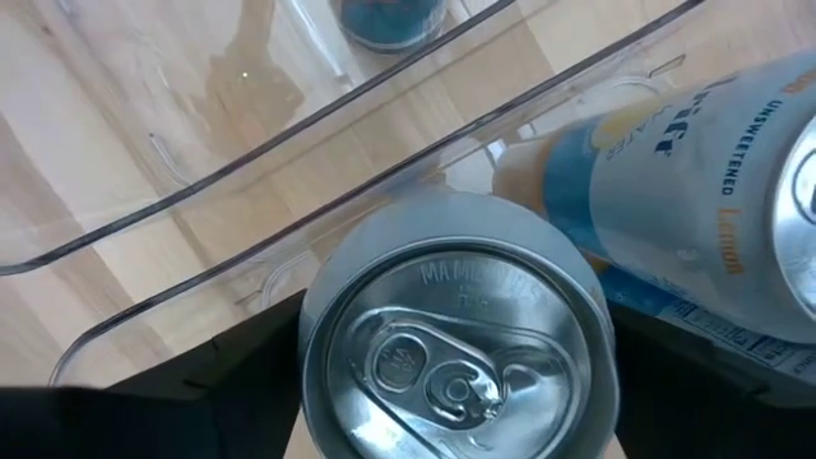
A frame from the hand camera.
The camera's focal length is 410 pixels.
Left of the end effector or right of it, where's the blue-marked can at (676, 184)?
Right.

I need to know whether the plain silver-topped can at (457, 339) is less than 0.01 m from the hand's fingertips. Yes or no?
No

